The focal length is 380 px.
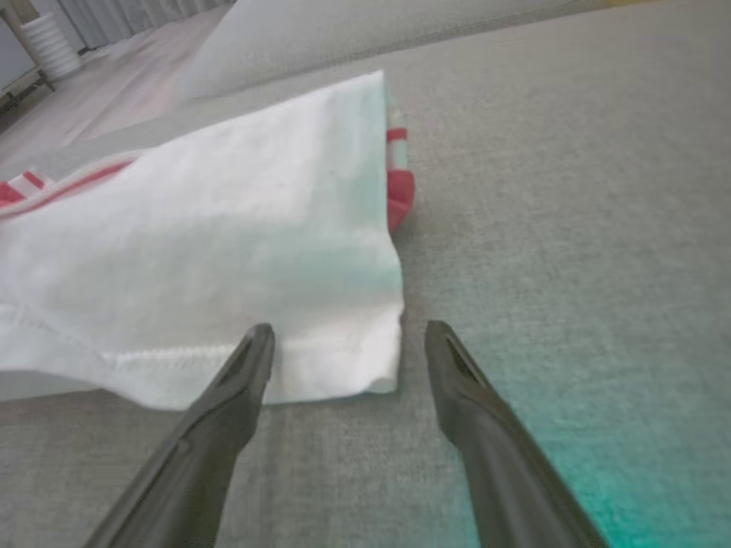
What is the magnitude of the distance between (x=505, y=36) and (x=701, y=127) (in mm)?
145

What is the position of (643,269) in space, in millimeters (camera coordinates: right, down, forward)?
(78, -1, 109)

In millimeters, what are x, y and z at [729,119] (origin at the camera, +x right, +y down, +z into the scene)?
(138, -59, 149)

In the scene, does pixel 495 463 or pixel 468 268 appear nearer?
pixel 495 463

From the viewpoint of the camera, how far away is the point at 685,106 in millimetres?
159

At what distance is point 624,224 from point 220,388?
126 millimetres

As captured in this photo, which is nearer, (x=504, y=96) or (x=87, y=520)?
(x=87, y=520)

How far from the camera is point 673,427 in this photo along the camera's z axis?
0.270 ft

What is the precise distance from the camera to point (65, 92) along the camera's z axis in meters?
2.230

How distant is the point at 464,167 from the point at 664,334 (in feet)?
0.292

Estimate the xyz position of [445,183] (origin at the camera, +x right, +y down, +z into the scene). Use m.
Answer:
(0.031, -0.035, 0.149)

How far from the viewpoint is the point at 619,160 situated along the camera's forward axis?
14.3 centimetres

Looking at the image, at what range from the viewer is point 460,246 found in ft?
0.413

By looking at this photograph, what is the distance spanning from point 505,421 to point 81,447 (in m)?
0.114

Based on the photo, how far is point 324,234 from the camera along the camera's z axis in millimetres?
104

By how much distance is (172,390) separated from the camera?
0.103 meters

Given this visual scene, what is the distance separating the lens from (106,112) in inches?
67.51

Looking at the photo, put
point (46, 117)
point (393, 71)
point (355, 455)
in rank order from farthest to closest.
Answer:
1. point (46, 117)
2. point (393, 71)
3. point (355, 455)

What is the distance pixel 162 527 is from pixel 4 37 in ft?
10.464

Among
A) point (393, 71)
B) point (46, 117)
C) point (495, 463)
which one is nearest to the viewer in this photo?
point (495, 463)

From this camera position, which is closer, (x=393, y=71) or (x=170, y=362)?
(x=170, y=362)

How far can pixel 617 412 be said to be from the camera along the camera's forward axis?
86 mm

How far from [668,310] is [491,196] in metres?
0.064
